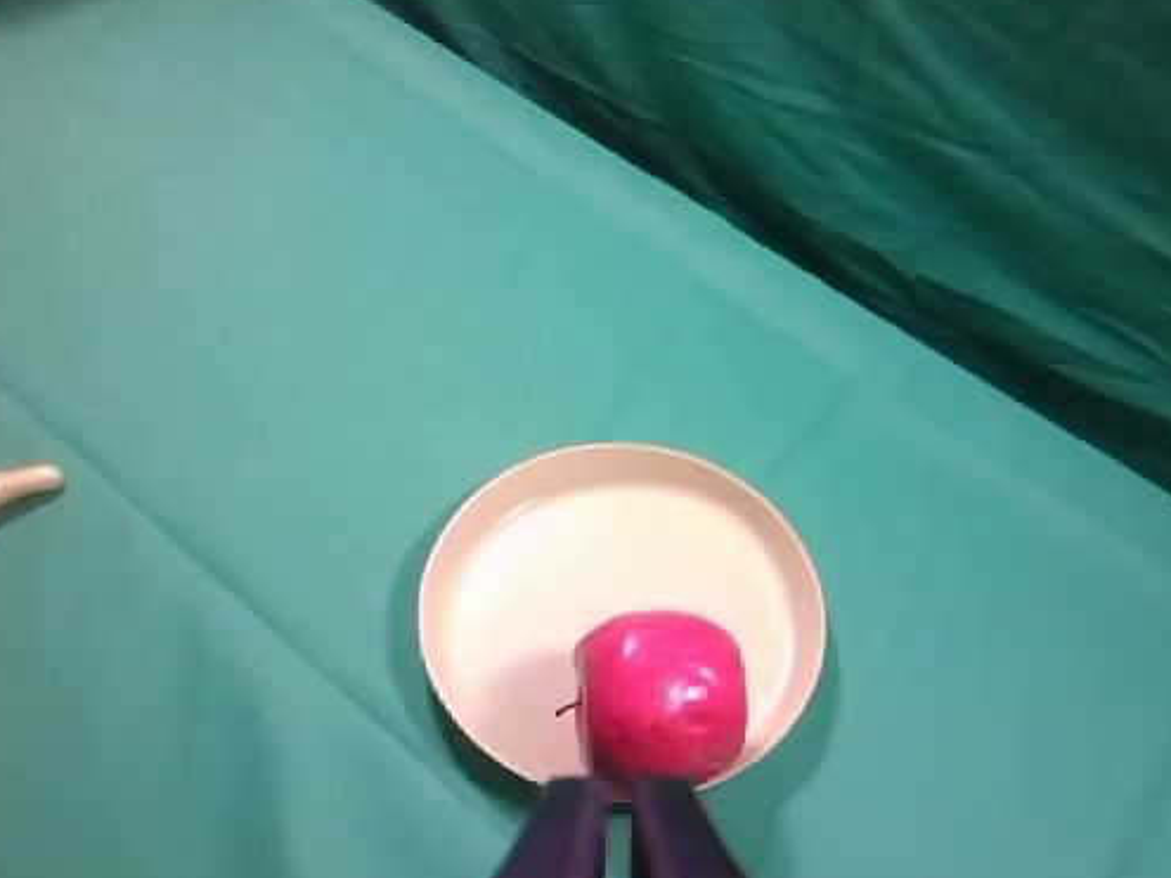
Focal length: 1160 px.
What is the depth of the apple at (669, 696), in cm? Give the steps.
Physical size ≈ 6.4 cm
Endpoints: (580, 696), (746, 696)
Size in the image = 746 - 580 = 166 px
Depth = focal length * physical size / size in the image = 1160 * 6.4 / 166 = 44.7 cm
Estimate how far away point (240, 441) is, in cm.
59.5
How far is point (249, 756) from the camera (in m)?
0.505
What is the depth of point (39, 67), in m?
0.741
